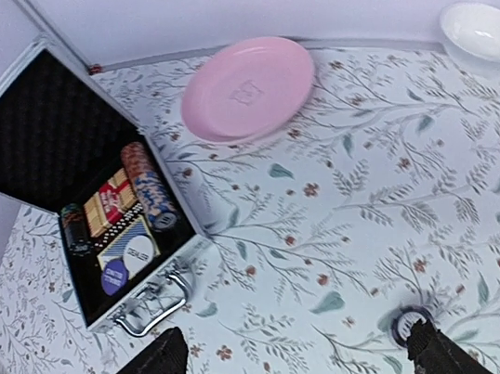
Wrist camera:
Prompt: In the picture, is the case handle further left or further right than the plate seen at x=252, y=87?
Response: left

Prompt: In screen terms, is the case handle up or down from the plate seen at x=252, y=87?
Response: down

